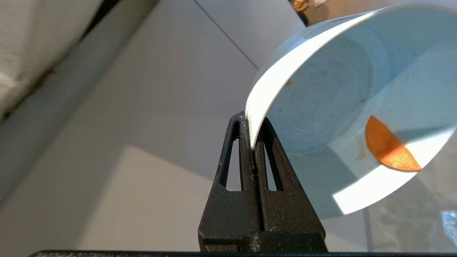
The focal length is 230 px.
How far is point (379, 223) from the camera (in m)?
0.645
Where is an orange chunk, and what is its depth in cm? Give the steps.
Position in the image: (391, 152)
Edges: (366, 126), (409, 171)
Size in pixels = sqrt((409 - 366)^2 + (171 - 126)^2) = 62 px
Physical size ≈ 4.1 cm
Depth = focal length * physical size / size in pixels = 230 * 4.1 / 62 = 15.2 cm
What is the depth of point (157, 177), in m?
0.213
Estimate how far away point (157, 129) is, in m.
0.226
